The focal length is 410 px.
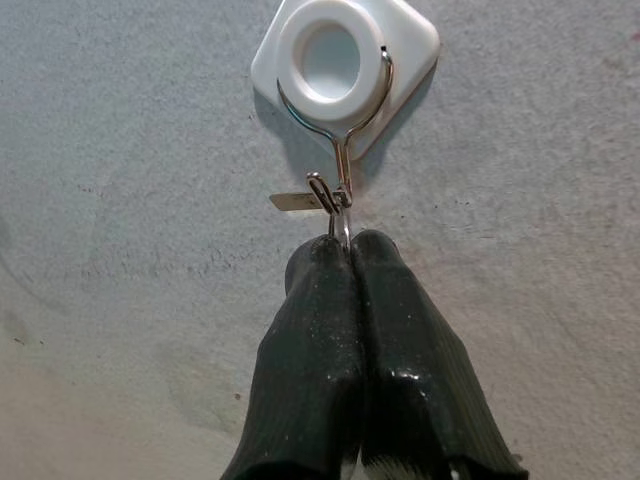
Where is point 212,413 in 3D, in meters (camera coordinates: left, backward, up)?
(0.053, -0.196, -0.087)

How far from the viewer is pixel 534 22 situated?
0.085 m

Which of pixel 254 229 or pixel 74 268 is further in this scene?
pixel 74 268

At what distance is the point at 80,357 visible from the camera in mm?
234

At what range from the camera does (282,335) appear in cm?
6.2

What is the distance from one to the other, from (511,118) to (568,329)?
0.057 metres

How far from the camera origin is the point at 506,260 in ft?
0.348

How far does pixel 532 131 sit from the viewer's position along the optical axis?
9.3cm

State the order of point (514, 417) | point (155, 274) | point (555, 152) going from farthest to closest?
point (155, 274)
point (514, 417)
point (555, 152)

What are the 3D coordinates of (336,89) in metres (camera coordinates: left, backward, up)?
(-0.004, -0.106, 0.037)

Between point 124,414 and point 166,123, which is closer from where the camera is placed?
point 166,123

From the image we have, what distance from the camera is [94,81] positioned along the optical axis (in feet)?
0.490

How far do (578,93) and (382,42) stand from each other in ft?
0.143

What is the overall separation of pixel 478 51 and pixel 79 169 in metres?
0.159

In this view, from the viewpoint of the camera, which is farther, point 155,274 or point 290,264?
point 155,274

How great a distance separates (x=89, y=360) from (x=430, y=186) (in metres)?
0.220

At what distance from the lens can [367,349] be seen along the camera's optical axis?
62 millimetres

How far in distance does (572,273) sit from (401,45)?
0.069 m

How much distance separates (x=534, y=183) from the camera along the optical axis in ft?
0.316

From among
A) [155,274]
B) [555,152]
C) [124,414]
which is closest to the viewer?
[555,152]

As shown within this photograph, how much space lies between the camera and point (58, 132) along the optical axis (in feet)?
0.552

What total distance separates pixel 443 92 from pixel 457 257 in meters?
0.043

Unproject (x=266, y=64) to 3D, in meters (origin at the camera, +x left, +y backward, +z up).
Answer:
(0.015, -0.114, 0.048)
